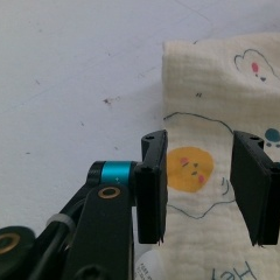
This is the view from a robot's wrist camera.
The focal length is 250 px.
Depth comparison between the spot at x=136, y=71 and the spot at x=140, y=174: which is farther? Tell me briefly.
Probably the spot at x=136, y=71.

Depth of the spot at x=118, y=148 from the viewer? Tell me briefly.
17 centimeters from the camera.

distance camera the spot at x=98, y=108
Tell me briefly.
Close to 19 centimeters.

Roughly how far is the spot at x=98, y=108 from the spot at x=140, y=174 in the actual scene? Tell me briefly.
Roughly 13 centimeters.

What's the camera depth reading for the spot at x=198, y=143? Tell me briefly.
I'd estimate 17 centimeters.

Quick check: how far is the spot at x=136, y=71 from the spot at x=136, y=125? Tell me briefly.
I'd say 6 centimeters.

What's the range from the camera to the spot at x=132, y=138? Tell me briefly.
About 18 centimeters from the camera.

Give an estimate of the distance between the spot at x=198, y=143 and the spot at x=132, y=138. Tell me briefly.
Close to 5 centimeters.

